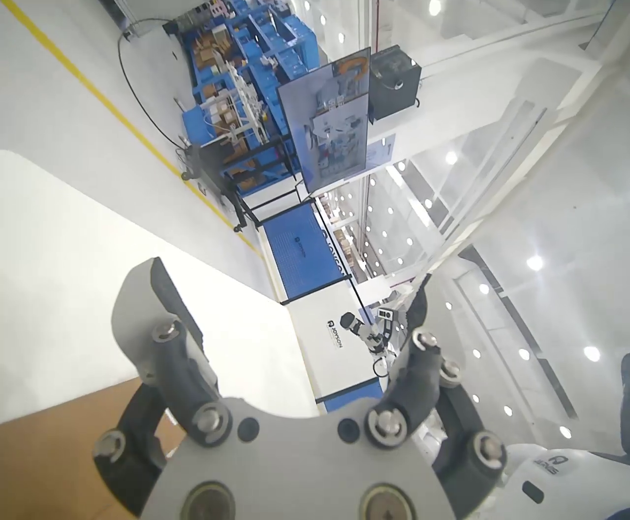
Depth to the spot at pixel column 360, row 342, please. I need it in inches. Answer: 129.6 inches
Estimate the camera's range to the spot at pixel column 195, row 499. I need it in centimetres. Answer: 4.4 centimetres
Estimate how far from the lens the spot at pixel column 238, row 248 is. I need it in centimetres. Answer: 283.2 centimetres
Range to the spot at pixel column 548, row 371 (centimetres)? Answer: 375.1 centimetres
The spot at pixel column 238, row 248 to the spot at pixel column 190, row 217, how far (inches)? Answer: 37.2 inches
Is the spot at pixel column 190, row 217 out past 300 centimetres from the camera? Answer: no
